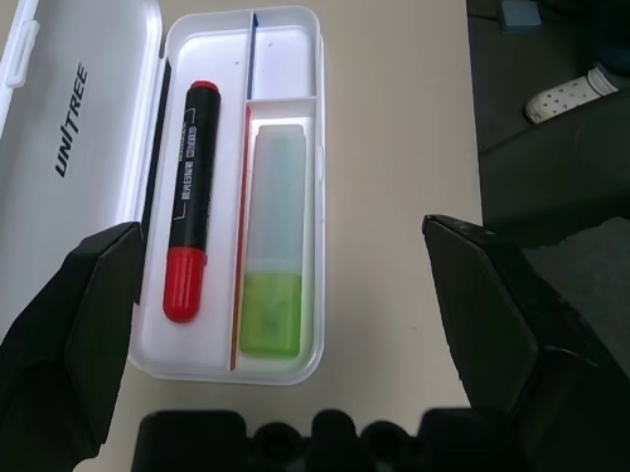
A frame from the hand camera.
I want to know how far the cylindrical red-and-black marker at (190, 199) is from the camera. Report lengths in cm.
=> 23.6 cm
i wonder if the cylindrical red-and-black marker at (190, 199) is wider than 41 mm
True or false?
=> False
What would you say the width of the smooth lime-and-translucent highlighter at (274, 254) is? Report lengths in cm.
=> 2.6 cm
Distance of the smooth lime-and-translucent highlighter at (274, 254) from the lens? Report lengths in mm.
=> 230 mm
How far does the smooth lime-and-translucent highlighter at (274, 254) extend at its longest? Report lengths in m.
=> 0.116 m
